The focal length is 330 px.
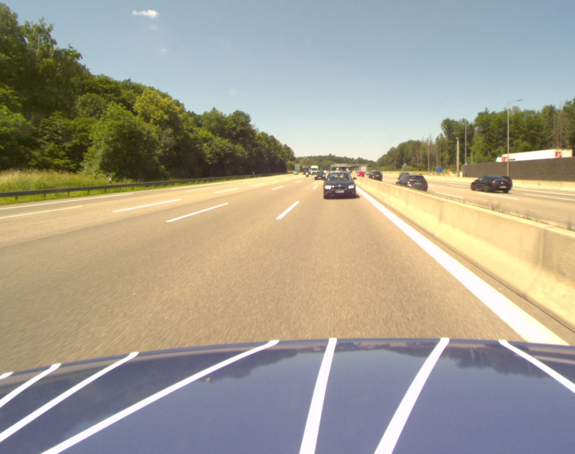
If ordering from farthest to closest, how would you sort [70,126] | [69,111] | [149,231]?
[69,111], [70,126], [149,231]

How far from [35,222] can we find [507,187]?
27037 millimetres

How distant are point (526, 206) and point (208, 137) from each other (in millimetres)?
59770

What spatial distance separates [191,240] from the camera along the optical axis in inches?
352

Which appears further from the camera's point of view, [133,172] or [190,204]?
[133,172]

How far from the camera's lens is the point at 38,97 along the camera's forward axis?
47300 millimetres

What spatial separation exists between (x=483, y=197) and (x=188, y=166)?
153 feet

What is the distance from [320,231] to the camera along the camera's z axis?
908 centimetres

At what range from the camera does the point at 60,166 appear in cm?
4609

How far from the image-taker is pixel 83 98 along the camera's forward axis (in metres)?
68.3

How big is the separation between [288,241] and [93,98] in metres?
78.7

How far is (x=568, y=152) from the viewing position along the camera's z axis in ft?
129

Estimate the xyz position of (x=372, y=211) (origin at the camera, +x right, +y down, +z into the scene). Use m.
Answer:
(3.34, -0.63, 12.56)

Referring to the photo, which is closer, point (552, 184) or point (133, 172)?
point (552, 184)

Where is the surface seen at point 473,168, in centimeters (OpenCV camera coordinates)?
(3633, -1109, 5918)

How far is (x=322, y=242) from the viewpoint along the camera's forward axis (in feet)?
25.4

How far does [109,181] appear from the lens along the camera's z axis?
120 ft

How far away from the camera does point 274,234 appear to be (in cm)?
904

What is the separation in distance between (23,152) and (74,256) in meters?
40.2

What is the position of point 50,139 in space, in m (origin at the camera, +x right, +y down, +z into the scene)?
(-31.31, -12.11, 48.02)

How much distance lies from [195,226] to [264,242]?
357 centimetres

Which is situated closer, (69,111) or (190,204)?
(190,204)

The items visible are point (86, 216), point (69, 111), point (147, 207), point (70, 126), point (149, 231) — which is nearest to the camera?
point (149, 231)
